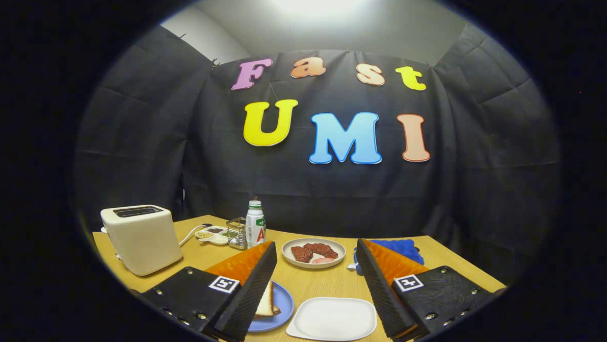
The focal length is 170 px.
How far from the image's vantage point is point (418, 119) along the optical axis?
0.706 m

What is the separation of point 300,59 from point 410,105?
2.709 feet

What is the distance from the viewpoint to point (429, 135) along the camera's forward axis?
68.1cm

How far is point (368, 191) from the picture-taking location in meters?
0.729

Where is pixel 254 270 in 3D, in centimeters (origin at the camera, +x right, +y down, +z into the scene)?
(-3.3, 7.2, 8.5)

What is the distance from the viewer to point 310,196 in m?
0.786

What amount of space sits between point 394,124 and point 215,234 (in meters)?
0.985

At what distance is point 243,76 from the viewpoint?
40.10 inches

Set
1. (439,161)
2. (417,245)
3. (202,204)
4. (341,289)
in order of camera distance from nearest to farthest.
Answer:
(341,289) < (417,245) < (439,161) < (202,204)

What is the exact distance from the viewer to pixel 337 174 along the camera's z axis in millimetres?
774

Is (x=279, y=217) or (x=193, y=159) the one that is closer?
(x=279, y=217)

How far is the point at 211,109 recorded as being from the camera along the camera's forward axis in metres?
1.000

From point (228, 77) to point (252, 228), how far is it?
130.5 centimetres

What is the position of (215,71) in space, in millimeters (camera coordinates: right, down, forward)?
(-835, -1054, 1103)

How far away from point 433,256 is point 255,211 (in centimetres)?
59.2

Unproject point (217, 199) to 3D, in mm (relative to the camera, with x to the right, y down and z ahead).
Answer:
(-513, 190, 890)

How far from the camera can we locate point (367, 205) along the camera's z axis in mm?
722

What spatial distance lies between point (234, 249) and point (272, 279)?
0.695ft

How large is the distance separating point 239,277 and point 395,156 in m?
0.817

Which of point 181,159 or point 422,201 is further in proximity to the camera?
point 181,159

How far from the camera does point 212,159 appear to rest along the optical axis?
92.6 centimetres

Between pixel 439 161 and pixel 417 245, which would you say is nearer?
pixel 417 245

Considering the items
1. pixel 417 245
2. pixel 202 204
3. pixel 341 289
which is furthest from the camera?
pixel 202 204
